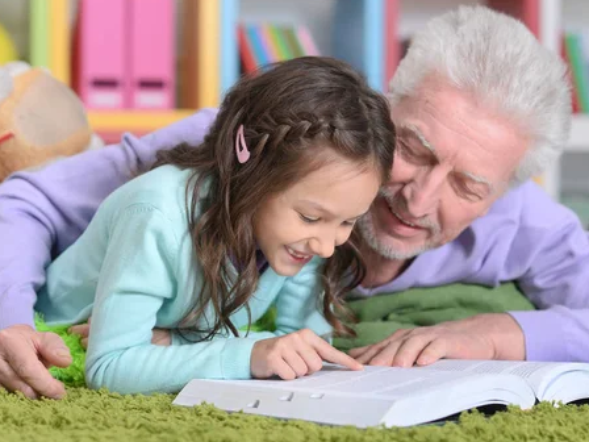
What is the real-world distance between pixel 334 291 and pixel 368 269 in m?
0.19

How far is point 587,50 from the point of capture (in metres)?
3.75

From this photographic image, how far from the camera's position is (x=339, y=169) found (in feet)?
4.09

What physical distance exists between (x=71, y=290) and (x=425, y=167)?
521 millimetres

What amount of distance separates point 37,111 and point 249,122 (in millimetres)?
632

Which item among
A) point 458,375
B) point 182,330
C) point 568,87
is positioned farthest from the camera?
point 568,87

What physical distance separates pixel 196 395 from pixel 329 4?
270 centimetres

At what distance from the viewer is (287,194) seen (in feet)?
4.13

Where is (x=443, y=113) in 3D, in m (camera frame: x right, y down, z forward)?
(0.21, -0.15, 1.54)

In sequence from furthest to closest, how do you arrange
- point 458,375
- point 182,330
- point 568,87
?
point 568,87, point 182,330, point 458,375

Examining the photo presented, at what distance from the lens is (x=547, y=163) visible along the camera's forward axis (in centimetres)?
165

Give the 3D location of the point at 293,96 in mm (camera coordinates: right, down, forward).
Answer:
(-1, -145, 1276)

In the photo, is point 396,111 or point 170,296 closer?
point 170,296

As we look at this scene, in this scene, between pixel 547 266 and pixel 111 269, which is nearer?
pixel 111 269

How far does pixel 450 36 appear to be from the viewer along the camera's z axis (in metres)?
1.61

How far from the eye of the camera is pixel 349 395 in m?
1.05

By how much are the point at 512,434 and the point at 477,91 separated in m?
0.68

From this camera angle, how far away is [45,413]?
1.07 m

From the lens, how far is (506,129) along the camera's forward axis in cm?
157

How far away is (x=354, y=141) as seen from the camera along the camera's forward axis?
4.13 feet

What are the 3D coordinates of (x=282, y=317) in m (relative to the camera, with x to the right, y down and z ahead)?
(-0.02, 0.14, 1.52)

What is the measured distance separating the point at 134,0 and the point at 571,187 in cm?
163

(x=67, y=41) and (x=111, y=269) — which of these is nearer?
(x=111, y=269)
